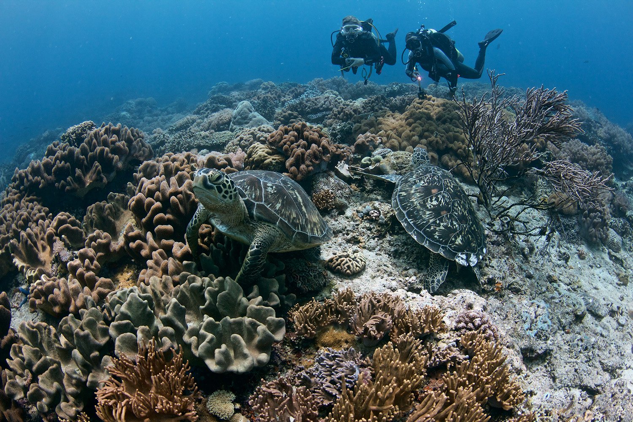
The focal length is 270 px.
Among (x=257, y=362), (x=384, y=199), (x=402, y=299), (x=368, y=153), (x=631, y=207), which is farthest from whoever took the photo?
(x=631, y=207)

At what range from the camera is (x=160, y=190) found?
4371mm

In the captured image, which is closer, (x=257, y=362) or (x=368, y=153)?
(x=257, y=362)

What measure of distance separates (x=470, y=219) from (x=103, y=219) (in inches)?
260

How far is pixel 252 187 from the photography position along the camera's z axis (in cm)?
397

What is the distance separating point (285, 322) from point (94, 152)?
615 centimetres

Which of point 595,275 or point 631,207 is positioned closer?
point 595,275

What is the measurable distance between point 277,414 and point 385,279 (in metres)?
2.78

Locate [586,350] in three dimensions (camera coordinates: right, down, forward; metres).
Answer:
(4.41, 2.27, 4.50)

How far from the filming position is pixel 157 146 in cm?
1334

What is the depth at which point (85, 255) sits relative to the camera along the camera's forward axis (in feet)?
13.1

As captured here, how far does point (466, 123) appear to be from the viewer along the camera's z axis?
7078 mm

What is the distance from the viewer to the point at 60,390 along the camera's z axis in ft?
8.61

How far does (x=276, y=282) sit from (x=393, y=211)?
115 inches

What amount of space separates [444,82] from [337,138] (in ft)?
103

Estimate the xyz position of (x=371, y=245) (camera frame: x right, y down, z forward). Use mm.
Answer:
(1027, 642, 5129)

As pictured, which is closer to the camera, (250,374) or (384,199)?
(250,374)

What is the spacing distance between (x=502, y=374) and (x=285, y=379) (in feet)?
6.90

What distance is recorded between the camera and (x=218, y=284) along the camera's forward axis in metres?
3.04

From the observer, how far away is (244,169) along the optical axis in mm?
6215

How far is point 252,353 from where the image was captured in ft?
8.71

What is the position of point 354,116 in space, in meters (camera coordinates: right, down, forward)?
(1.37, -3.42, 9.96)

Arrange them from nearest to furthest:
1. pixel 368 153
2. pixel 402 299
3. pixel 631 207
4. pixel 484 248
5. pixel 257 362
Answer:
pixel 257 362, pixel 402 299, pixel 484 248, pixel 368 153, pixel 631 207
